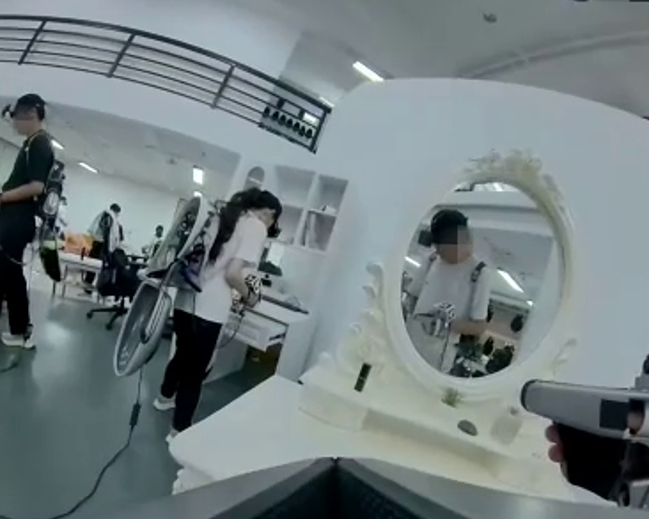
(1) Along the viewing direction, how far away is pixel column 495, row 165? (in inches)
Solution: 25.6 inches, roughly.
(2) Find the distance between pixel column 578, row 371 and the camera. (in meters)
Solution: Around 0.606 meters.
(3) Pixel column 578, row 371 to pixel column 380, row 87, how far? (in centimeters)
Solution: approx 330.7 centimeters
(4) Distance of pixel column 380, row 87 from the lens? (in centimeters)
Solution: Around 294.7 centimeters.
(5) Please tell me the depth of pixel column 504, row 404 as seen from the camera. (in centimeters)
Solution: The depth is 53.7 centimeters.
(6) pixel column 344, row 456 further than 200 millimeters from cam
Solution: yes
